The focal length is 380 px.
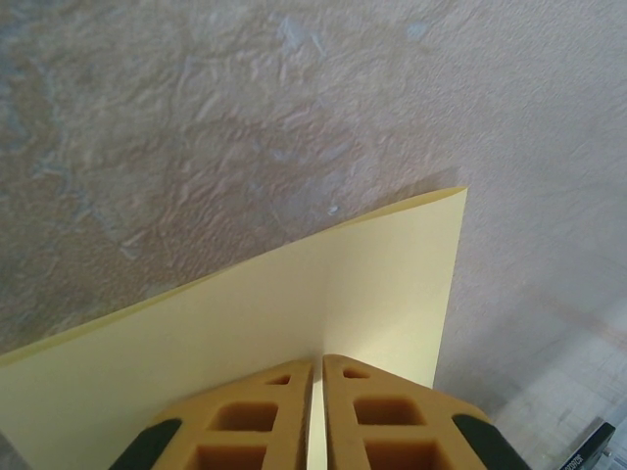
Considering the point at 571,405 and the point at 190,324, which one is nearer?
the point at 190,324

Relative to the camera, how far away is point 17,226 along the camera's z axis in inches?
1.89

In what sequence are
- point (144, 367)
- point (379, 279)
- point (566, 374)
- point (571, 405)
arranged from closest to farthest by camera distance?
point (144, 367), point (379, 279), point (566, 374), point (571, 405)

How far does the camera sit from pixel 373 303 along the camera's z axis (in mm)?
94

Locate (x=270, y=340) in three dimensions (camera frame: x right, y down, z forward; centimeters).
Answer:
(-0.8, 2.3, 8.0)

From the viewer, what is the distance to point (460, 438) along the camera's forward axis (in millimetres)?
57

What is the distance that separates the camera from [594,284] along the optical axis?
19.7cm

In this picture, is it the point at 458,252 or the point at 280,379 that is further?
the point at 458,252

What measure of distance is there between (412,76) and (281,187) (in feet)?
0.113

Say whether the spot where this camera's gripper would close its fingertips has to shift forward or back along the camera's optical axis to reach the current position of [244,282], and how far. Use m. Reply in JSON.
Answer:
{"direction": "back", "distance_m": 0.024}

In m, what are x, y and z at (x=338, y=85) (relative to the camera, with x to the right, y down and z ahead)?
(0.005, -0.025, 0.066)

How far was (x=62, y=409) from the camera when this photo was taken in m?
0.061

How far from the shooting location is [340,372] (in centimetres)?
8.0

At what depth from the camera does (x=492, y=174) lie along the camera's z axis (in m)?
0.104

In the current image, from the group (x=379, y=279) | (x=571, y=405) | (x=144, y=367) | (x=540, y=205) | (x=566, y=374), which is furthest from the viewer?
(x=571, y=405)

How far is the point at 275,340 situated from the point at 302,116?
0.150 ft

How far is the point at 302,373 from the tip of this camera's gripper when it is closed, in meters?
0.014

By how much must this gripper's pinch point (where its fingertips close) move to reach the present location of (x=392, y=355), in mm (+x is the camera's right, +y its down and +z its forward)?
(23, 1, 16)

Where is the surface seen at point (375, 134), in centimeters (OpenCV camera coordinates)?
(1.3, -1.9, 7.5)

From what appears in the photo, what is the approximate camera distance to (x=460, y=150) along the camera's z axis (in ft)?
0.301

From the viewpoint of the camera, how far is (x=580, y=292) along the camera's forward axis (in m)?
0.189

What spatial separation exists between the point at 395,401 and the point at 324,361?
0.020 metres

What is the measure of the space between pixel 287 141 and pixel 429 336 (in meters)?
0.082

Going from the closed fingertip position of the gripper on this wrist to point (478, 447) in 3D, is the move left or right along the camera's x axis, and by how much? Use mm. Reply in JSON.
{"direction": "right", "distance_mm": 24}

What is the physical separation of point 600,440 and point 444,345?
445 mm

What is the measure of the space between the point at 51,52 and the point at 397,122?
0.191ft
